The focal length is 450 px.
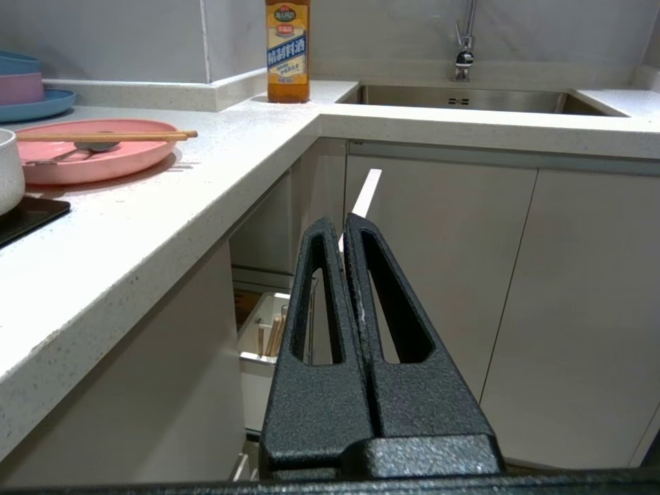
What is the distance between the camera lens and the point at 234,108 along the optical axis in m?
0.77

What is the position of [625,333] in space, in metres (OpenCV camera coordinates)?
(0.539, 0.158, 0.849)

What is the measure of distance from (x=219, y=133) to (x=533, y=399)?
0.82 metres

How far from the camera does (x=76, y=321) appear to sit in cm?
23.0

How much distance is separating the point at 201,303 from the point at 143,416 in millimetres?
122

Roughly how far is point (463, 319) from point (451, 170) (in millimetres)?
306

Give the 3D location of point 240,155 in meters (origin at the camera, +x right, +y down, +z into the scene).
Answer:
(-0.105, -0.107, 0.518)

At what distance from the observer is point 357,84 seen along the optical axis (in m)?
1.10

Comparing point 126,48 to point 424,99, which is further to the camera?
point 424,99

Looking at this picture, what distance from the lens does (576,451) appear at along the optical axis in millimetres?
997

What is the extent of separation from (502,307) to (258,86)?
64.3 centimetres

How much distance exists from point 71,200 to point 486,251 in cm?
68.1

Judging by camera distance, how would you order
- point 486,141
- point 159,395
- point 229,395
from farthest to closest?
point 486,141 → point 229,395 → point 159,395

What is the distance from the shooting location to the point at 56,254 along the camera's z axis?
287mm

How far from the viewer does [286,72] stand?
2.633 feet

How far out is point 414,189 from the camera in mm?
801

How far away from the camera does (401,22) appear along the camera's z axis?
117.6 cm

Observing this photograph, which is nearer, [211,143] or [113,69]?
[211,143]

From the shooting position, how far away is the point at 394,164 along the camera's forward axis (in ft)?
2.58

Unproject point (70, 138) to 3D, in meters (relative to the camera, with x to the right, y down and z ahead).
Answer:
(-0.267, -0.112, 0.443)

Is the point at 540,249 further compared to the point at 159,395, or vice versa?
the point at 540,249

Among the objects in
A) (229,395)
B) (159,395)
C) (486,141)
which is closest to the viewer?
(159,395)

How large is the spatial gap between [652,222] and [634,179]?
0.268 ft
